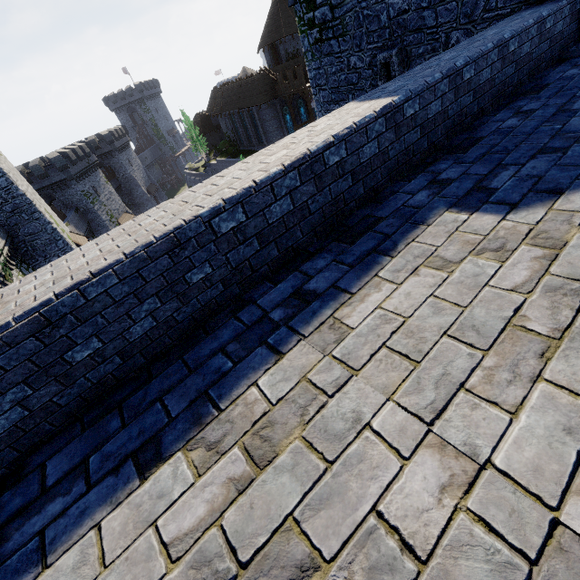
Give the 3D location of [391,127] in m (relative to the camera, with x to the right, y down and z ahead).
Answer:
(1.33, -2.12, 3.78)

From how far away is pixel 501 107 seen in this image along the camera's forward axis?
524 centimetres

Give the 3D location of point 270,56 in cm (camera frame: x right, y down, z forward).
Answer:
(-309, -3697, 4594)

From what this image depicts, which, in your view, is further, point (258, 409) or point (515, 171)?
point (515, 171)

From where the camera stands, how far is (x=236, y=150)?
2056 inches

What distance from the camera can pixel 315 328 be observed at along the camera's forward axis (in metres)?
2.55

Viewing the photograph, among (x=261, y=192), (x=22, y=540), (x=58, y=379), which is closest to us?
(x=22, y=540)

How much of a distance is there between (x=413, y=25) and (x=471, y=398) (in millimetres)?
10778

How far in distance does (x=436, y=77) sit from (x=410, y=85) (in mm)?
399

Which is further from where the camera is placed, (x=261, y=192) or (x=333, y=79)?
(x=333, y=79)

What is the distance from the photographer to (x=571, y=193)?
283 cm

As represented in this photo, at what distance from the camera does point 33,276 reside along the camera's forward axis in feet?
8.68

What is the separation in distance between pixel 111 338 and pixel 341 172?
300 cm

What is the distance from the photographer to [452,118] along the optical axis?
4.57 m

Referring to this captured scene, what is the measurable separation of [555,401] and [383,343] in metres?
0.99

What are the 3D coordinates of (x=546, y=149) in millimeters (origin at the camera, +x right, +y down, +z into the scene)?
(3244, -1780, 3662)

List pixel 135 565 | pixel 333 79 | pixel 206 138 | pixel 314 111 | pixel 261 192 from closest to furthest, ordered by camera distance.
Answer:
pixel 135 565 → pixel 261 192 → pixel 333 79 → pixel 314 111 → pixel 206 138

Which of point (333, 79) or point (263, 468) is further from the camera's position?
point (333, 79)

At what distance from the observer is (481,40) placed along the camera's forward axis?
505 cm

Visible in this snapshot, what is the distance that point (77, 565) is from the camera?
66.2 inches

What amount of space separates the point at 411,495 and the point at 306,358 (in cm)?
109

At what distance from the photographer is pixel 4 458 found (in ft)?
7.55

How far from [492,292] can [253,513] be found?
2.24 meters
